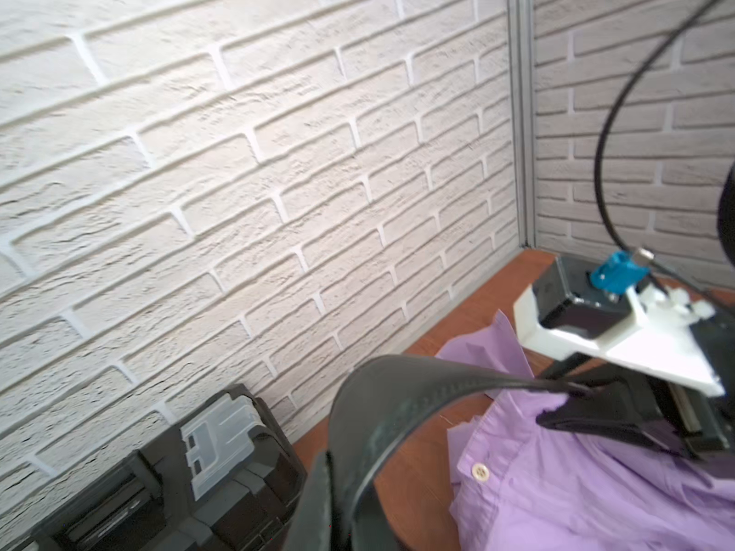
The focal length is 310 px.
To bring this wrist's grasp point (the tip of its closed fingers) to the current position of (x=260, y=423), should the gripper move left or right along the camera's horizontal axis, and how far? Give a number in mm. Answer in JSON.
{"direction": "left", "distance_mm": 143}

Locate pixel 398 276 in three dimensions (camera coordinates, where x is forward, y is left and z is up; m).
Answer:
(0.694, -0.066, -0.003)

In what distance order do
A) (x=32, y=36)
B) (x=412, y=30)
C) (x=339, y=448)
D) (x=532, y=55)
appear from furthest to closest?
(x=532, y=55)
(x=412, y=30)
(x=32, y=36)
(x=339, y=448)

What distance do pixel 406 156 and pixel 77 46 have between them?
49.3cm

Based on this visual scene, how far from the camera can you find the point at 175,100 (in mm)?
383

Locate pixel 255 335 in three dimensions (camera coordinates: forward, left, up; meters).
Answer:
(0.530, 0.200, -0.100)

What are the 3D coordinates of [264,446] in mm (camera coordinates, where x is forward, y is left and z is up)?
(390, 135, -209)

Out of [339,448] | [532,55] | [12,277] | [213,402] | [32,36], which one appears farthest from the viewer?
[532,55]

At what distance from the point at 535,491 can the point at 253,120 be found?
522mm

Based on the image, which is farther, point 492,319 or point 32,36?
point 492,319

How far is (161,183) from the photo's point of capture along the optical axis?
39.4cm

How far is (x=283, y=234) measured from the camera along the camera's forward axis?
1.683 feet

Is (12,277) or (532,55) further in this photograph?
(532,55)

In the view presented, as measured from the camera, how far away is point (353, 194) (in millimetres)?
573

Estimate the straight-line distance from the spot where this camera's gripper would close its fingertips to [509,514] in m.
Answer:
0.261

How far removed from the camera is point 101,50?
333 millimetres

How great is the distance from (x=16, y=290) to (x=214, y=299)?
224 millimetres

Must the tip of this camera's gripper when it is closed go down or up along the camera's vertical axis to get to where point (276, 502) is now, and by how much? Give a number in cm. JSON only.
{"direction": "down", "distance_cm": 21.2}

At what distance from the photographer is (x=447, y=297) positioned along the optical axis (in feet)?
2.653

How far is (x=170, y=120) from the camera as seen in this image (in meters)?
0.384

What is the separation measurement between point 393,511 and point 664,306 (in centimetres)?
41.9

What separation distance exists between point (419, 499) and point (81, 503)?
0.434 meters

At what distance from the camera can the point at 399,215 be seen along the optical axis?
650mm

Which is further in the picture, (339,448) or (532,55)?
(532,55)

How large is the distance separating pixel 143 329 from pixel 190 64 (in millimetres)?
344

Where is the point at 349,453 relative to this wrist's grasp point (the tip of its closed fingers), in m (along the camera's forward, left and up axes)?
(-0.010, -0.003, 0.007)

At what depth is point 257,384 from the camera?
0.556 m
